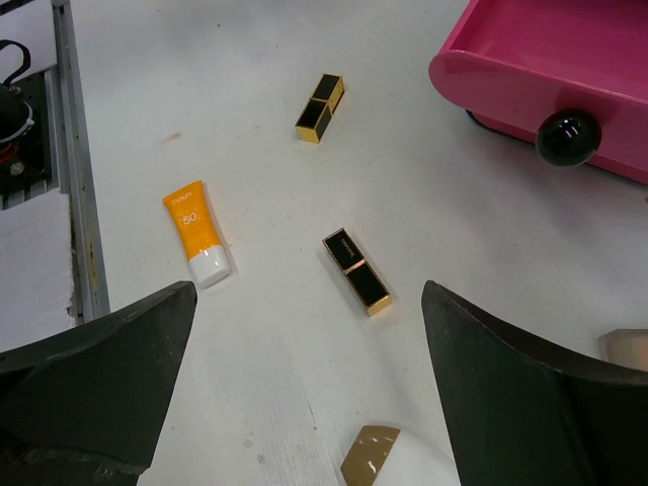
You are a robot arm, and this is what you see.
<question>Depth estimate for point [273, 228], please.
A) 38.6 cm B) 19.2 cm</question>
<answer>A</answer>
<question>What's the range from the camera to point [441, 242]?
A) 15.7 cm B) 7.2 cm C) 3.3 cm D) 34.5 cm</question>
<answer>D</answer>
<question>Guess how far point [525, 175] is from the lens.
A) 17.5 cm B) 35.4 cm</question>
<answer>B</answer>
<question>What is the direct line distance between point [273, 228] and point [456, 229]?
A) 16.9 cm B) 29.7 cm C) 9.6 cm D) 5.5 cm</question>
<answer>A</answer>
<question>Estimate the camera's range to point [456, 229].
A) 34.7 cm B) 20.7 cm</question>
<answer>A</answer>
